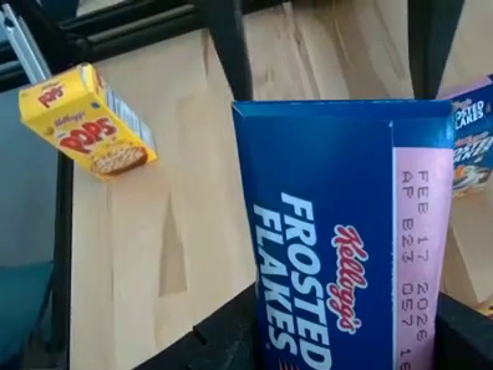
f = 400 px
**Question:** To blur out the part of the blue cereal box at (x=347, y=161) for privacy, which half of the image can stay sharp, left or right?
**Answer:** left

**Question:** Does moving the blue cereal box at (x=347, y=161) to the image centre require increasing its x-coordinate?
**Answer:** no

